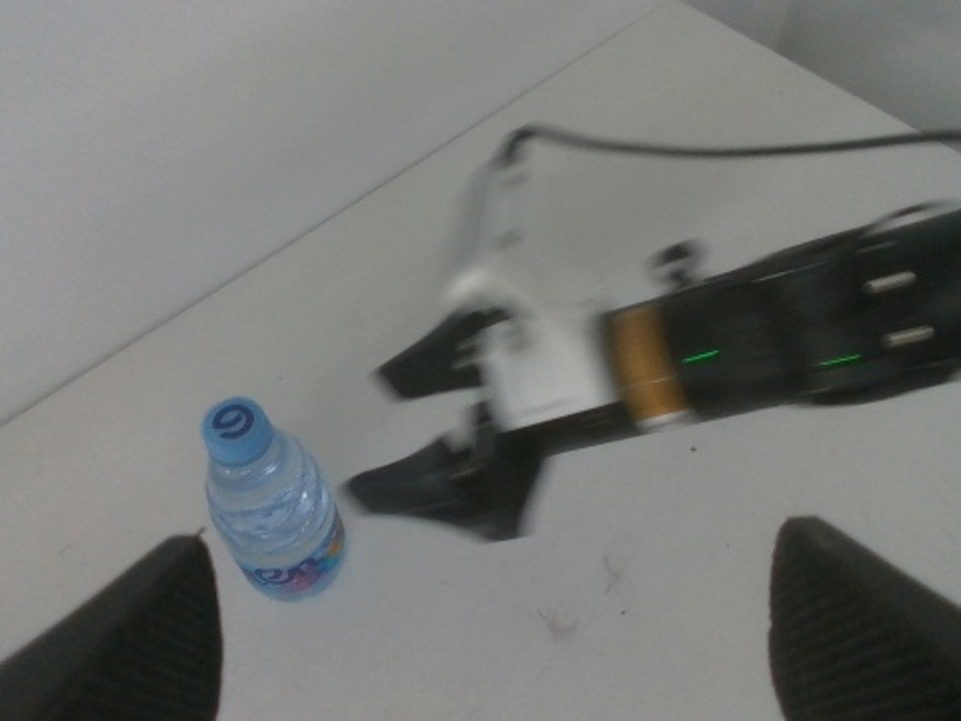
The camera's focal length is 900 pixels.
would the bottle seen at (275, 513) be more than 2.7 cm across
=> yes
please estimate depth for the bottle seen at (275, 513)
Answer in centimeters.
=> 47.5
